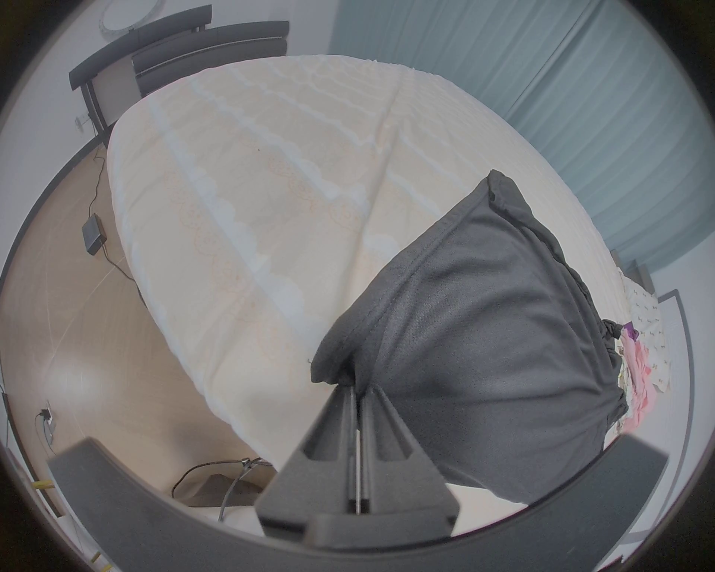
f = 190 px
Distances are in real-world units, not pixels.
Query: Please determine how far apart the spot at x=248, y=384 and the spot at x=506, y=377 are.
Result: 19.0 cm.
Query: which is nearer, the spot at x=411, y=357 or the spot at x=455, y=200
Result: The spot at x=411, y=357.
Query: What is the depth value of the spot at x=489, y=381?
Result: 12.3 cm.
